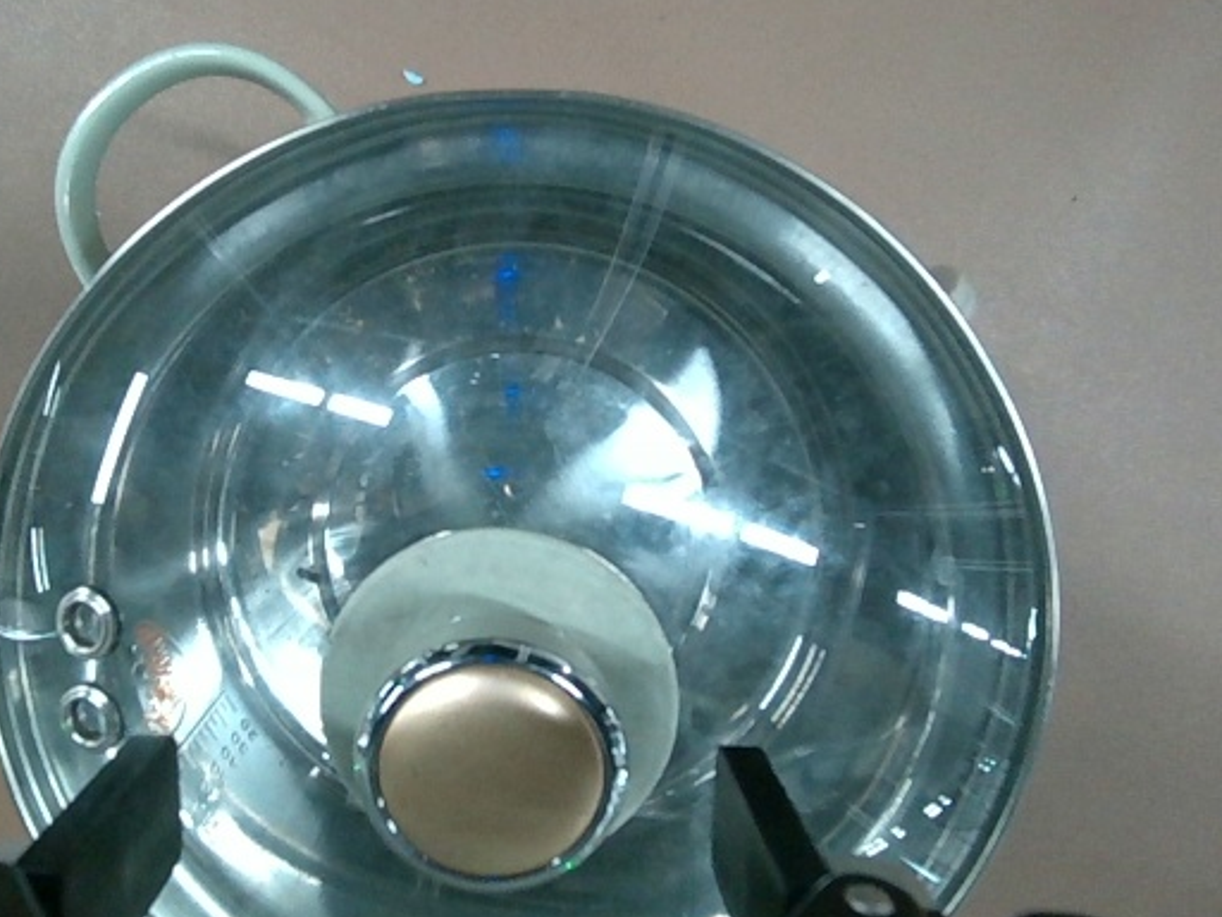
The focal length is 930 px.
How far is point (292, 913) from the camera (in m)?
0.227
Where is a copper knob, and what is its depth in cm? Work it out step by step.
Location: (495, 767)
Edge pixels: (423, 679), (558, 858)
Size in the image = √((558 - 423)² + (858 - 679)²) = 224 px
True size ≈ 3.7 cm
Depth = focal length · true size / size in the image = 930 · 3.7 / 224 = 15.4 cm
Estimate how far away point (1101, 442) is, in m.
0.330
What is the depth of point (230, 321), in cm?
21.6
